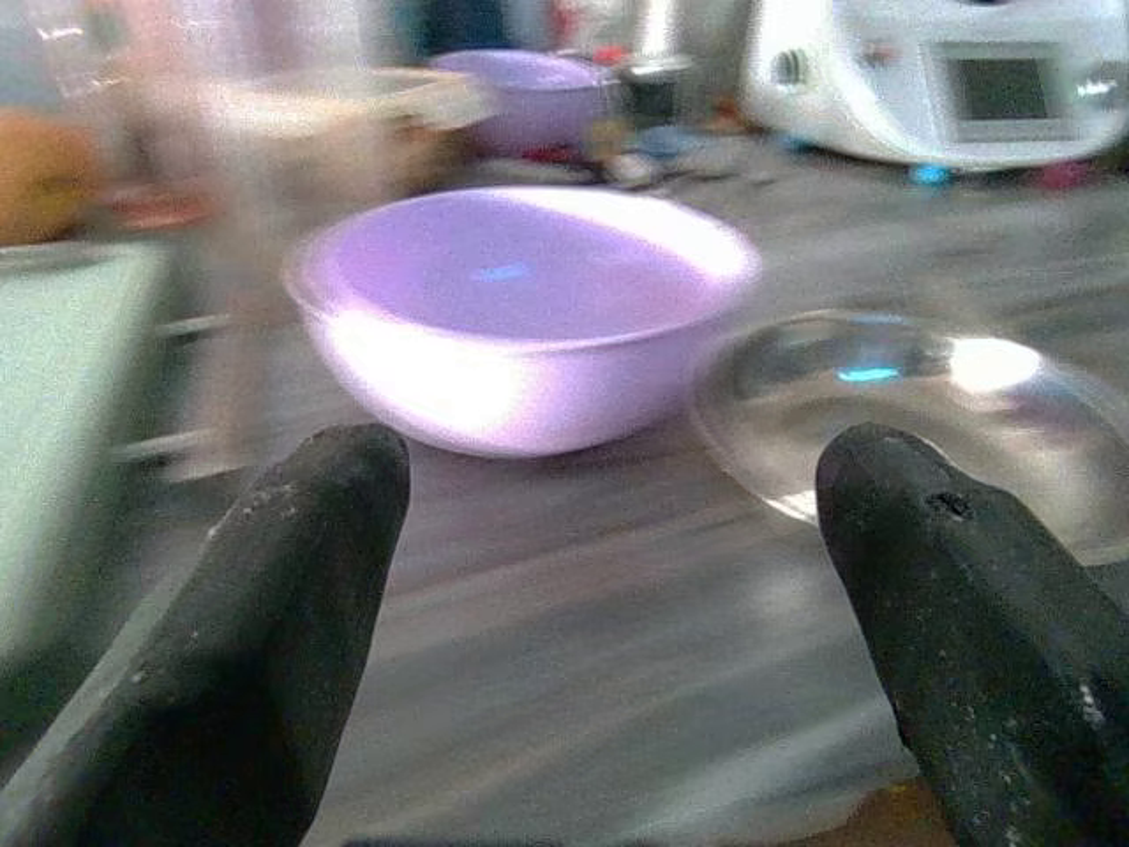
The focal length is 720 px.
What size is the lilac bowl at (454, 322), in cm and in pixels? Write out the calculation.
Actual size ≈ 12.7 cm
Opposite edges: (306, 322), (724, 322)
Size in pixels = 724 − 306 = 418 px
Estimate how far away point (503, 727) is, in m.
0.17
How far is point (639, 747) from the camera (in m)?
0.17
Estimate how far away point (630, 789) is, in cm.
15.9
